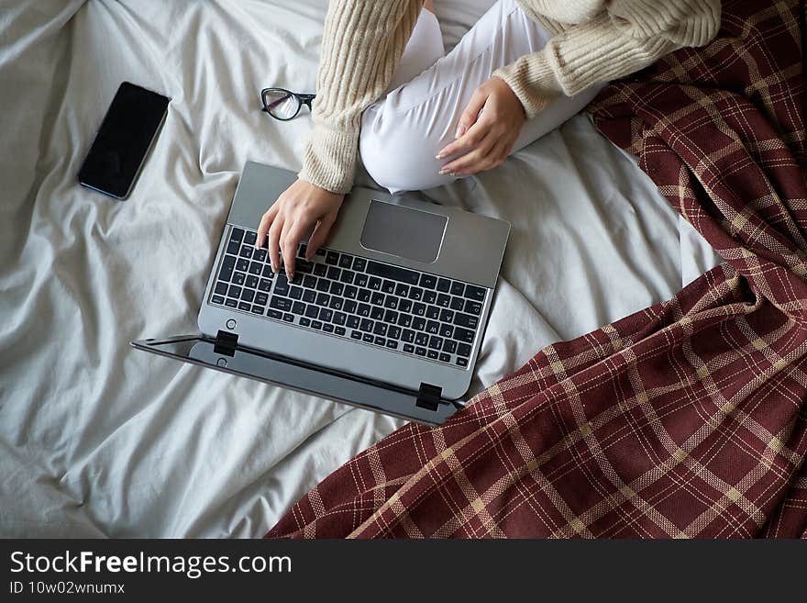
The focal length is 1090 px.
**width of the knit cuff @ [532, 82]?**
about 0.07 m

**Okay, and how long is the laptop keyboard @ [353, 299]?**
about 0.34 m

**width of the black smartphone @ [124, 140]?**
about 0.07 m

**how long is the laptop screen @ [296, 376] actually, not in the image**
about 0.40 m

